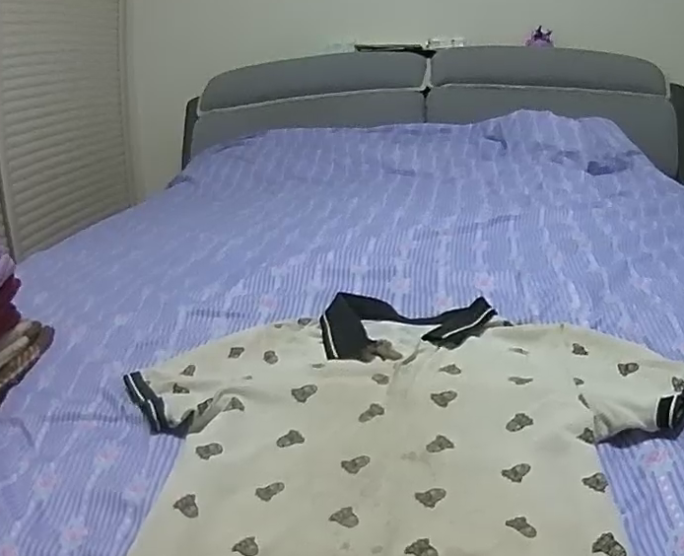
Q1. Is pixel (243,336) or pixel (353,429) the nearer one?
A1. Pixel (353,429)

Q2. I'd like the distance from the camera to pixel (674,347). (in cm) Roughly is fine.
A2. Around 54 cm

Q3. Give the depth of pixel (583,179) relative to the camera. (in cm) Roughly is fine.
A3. Around 131 cm

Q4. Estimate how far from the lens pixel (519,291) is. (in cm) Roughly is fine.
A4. Around 69 cm

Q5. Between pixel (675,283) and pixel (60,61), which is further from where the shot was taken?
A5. Pixel (60,61)

